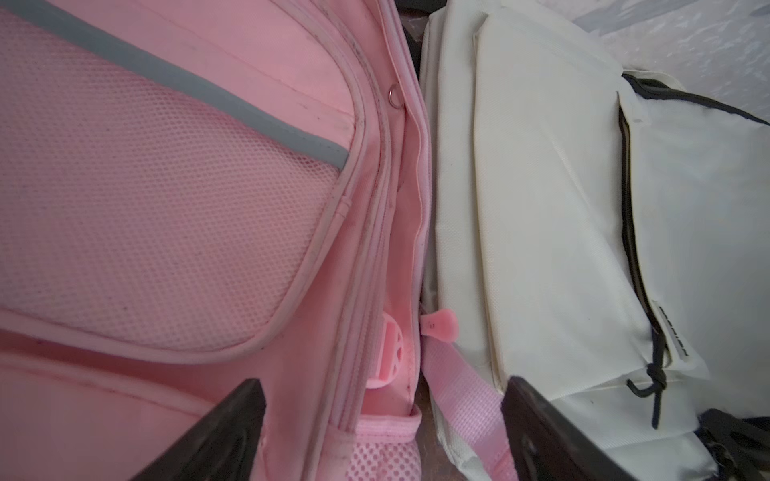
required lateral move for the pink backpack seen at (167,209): Left
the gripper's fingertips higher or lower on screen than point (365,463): Higher
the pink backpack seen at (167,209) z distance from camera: 94 mm
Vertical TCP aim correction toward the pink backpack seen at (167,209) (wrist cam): Up
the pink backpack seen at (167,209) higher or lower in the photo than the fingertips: Higher
